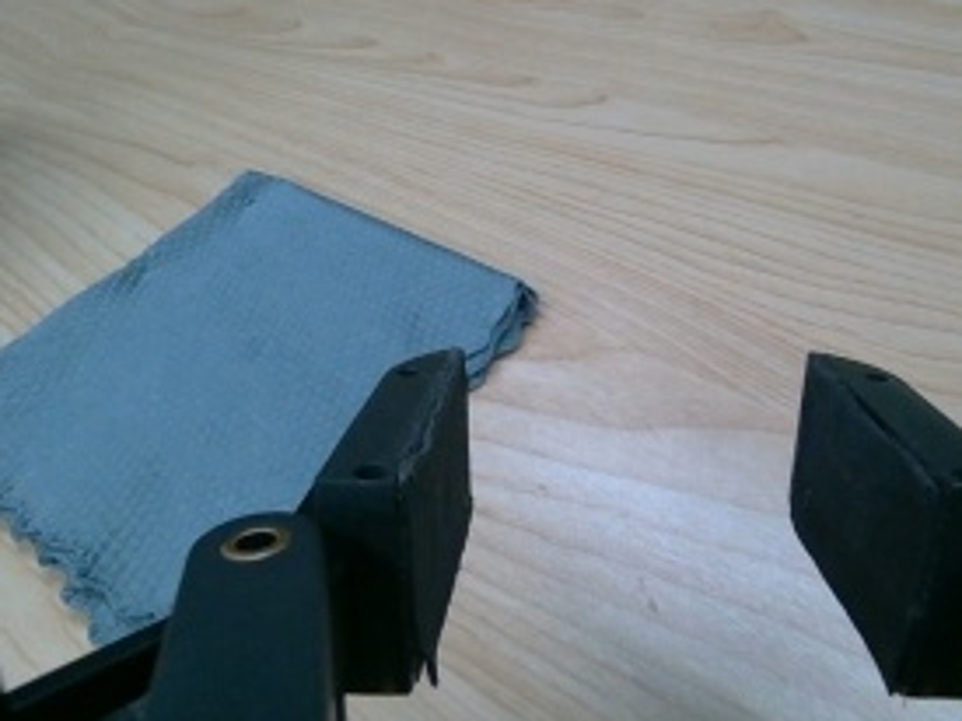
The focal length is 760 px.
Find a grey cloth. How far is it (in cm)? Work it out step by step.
Pixel: (155, 418)
Edges: (12, 528), (403, 234)
Size in pixels = √((403 - 12)² + (528 - 234)²) = 489 px
Physical size ≈ 12.4 cm
Distance = focal length · physical size / size in pixels = 760 · 12.4 / 489 = 19.3 cm
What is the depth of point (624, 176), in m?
0.24
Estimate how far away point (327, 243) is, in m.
0.23
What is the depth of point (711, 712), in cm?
13.3
